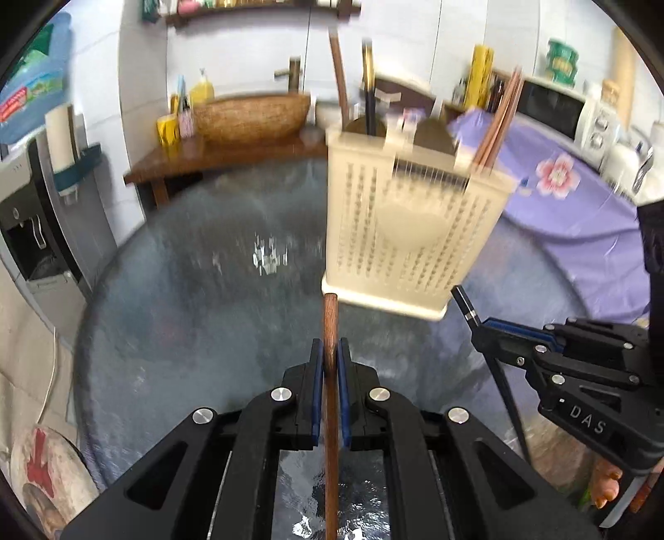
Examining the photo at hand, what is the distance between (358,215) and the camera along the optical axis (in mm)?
188

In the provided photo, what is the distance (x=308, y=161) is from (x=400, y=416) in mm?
596

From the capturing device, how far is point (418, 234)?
18.6 centimetres

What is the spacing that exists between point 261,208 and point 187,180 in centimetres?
53.9

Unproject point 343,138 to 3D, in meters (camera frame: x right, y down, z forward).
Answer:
(0.008, -0.093, 0.149)

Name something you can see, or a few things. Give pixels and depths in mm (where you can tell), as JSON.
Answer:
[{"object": "woven basket", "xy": [253, 116], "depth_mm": 557}, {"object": "water dispenser", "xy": [37, 233]}, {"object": "cream perforated utensil holder", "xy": [407, 224], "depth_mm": 183}, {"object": "brown wooden chopstick", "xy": [331, 324], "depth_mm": 131}, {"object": "purple flowered cloth", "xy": [573, 183]}, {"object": "round glass table", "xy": [199, 299]}]

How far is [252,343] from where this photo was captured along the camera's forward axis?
21.5 cm

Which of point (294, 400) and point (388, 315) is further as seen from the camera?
point (388, 315)

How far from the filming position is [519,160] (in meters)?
0.632

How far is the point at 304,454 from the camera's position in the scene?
15.2 cm

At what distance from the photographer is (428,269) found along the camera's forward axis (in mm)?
208

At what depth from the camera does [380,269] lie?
0.223 metres

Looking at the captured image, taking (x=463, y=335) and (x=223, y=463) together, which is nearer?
(x=223, y=463)

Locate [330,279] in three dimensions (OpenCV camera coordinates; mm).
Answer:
(-1, 0, 249)

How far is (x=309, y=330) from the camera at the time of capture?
231 millimetres

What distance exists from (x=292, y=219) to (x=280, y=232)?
0.037 metres

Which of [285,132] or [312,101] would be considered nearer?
[285,132]

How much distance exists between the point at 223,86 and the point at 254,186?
75.6 cm
